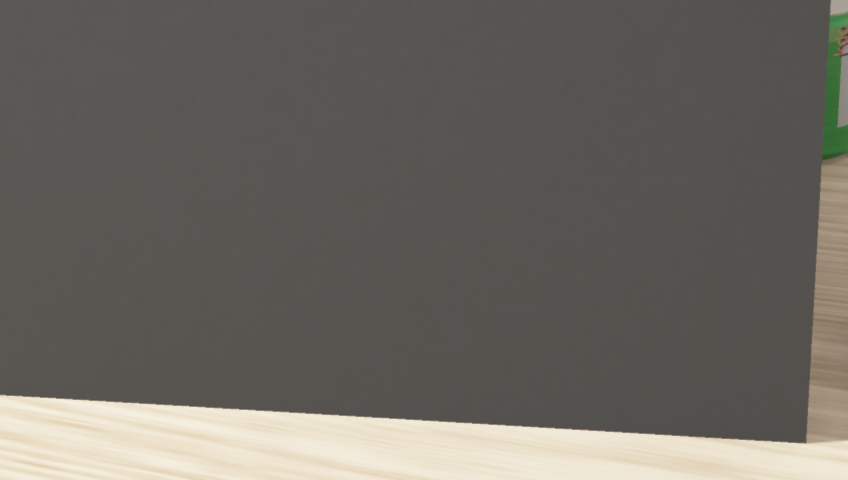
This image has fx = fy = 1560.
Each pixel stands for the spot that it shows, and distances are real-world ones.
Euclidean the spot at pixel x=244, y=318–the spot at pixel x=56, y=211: 3.7 inches
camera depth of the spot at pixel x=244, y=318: 26.7 inches
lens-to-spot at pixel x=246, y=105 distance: 25.0 inches
